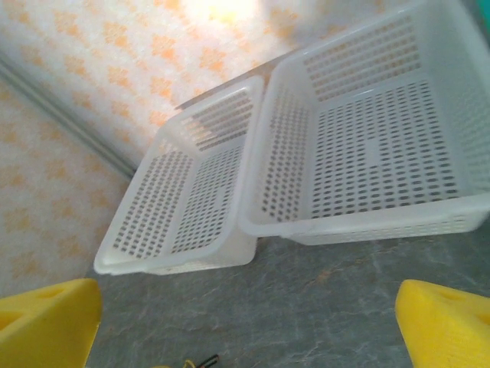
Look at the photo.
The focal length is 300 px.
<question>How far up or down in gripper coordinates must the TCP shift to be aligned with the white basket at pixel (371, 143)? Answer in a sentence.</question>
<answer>Go 2.6 inches down.</answer>
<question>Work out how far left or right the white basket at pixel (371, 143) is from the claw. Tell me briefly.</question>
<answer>About 7.0 inches to the right.</answer>
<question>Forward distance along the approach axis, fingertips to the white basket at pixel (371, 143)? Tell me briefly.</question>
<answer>Something like 13.4 inches.</answer>
